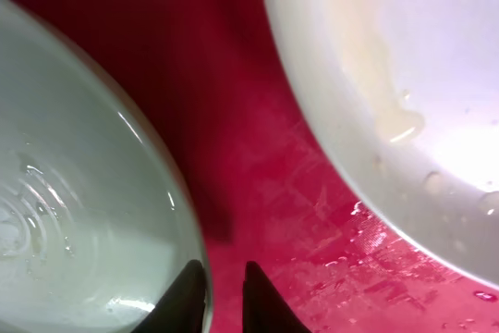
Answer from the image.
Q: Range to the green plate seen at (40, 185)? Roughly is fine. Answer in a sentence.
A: The distance between the lens and the green plate seen at (40, 185) is 0.11 metres.
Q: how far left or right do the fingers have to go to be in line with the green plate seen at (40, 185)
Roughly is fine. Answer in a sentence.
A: Centering the tool tip on the green plate seen at (40, 185) calls for a sideways translation of 0.06 metres to the left.
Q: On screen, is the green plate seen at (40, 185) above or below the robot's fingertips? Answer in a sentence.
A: The green plate seen at (40, 185) appears above the robot's fingertips in the 2D image.
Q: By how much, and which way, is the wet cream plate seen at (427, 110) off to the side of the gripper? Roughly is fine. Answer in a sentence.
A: Compared with the fingertips, the wet cream plate seen at (427, 110) sits off to the side by 0.05 metres to the right.
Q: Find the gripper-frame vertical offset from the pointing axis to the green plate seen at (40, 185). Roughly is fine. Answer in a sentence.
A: The gripper's vertical error to the green plate seen at (40, 185), expressed in its own frame, is 0.02 metres up.
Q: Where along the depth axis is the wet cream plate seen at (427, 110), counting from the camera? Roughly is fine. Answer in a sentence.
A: The depth of the wet cream plate seen at (427, 110) is 0.07 metres.
